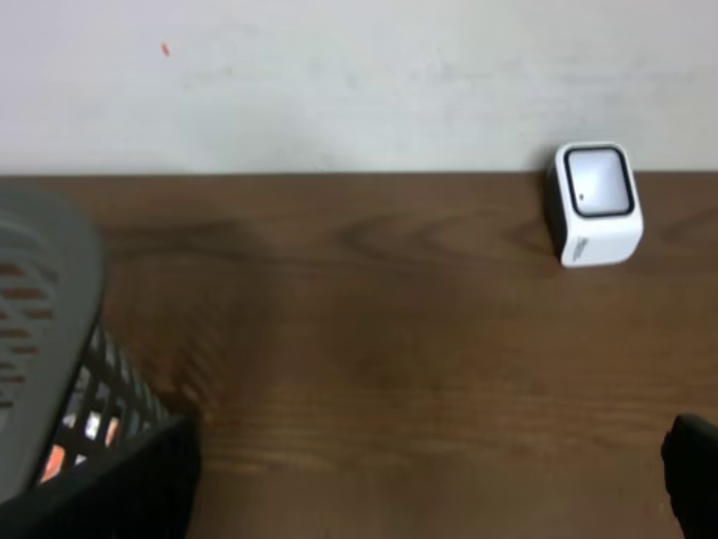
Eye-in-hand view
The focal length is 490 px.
(1) Approach-axis distance from fingertips to the grey basket at (x=42, y=382), please.
(A) 84 millimetres
(B) 44 millimetres
Solution: A
(2) which way to nudge the arm for the grey basket at (x=42, y=382), left or right
(A) left
(B) right
Solution: A
